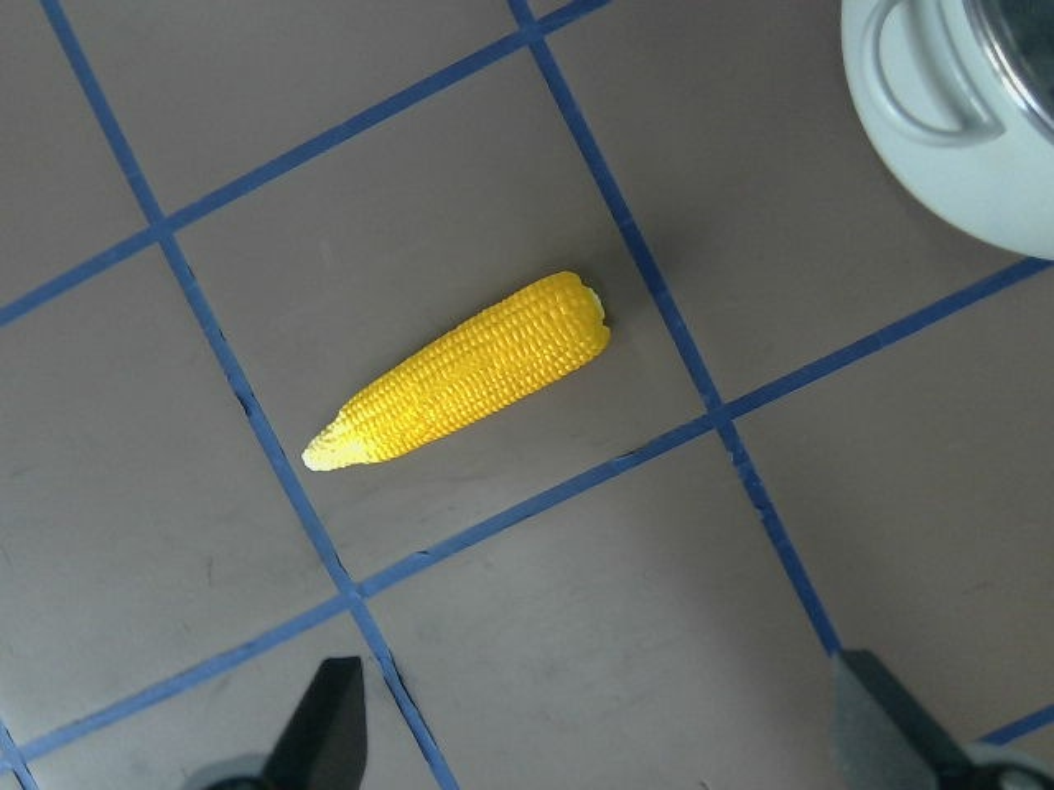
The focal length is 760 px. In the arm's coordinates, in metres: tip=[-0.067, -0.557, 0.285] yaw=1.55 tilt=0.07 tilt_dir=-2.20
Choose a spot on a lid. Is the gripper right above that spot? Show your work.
Lid: pixel (1012, 56)
Going straight down, the gripper lands at: (581, 465)
Gap right in the image ≈ 0.159 m
Gap up in the image ≈ 0.175 m
Image right, in the arm's axes = (cos(yaw), sin(yaw)) = (cos(1.55), sin(1.55)) = (0.021, 1.000)
Image up, in the arm's axes = (-sin(yaw), cos(yaw)) = (-1.000, 0.021)
Move = gap right × image right + gap up × image up = 0.159 × (0.021, 1.000) + 0.175 × (-1.000, 0.021) = (-0.172, 0.163) m
New position = tip + move = (-0.067, -0.557) + (-0.172, 0.163) = (-0.239, -0.394) m
Length of the move = √((-0.172)² + 0.163²) = 0.237 m
Lined up (within 0.02 m)? 0.237 ≥ 0.02, so no
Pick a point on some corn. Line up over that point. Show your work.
Corn: pixel (547, 329)
Going straight down, the gripper lands at: (581, 465)
Gap right in the image ≈ -0.018 m
Gap up in the image ≈ 0.078 m
Image right, in the arm's axes = (cos(yaw), sin(yaw)) = (cos(1.55), sin(1.55)) = (0.021, 1.000)
Image up, in the arm's axes = (-sin(yaw), cos(yaw)) = (-1.000, 0.021)
Move = gap right × image right + gap up × image up = -0.018 × (0.021, 1.000) + 0.078 × (-1.000, 0.021) = (-0.078, -0.016) m
New position = tip + move = (-0.067, -0.557) + (-0.078, -0.016) = (-0.145, -0.573) m
Length of the move = √((-0.078)² + (-0.016)²) = 0.080 m
Already lined up (within 0.02 m)? 0.080 ≥ 0.02, so no
